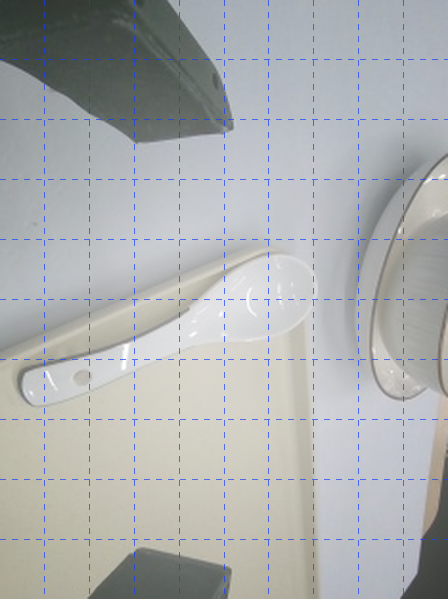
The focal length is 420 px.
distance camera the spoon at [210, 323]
185 millimeters.
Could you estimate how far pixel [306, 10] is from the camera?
193 millimeters.
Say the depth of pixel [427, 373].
225 millimeters.
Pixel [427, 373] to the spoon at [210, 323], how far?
129 millimeters.
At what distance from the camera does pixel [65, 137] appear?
140 millimeters.
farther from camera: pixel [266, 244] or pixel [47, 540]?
Pixel [266, 244].
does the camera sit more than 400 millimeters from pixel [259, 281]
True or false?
False.
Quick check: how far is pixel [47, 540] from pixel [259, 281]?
144 millimeters.
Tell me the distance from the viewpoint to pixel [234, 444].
235 millimeters.
